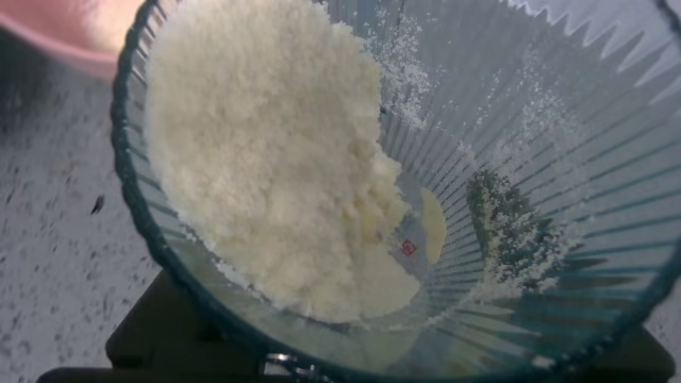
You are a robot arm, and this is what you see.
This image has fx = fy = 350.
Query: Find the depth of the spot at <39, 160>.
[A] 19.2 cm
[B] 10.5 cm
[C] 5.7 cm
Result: [A] 19.2 cm
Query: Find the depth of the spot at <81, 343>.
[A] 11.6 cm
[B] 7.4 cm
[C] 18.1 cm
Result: [C] 18.1 cm
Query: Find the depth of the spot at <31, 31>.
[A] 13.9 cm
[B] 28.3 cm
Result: [A] 13.9 cm
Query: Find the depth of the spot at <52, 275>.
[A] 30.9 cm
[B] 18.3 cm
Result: [B] 18.3 cm
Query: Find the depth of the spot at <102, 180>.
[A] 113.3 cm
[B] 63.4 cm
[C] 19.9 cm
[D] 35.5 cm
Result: [C] 19.9 cm
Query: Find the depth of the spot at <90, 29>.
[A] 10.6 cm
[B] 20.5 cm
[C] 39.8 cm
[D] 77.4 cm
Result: [B] 20.5 cm
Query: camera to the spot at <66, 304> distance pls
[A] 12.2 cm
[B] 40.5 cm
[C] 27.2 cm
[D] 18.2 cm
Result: [D] 18.2 cm
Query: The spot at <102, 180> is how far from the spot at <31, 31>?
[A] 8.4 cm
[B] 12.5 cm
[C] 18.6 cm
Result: [A] 8.4 cm
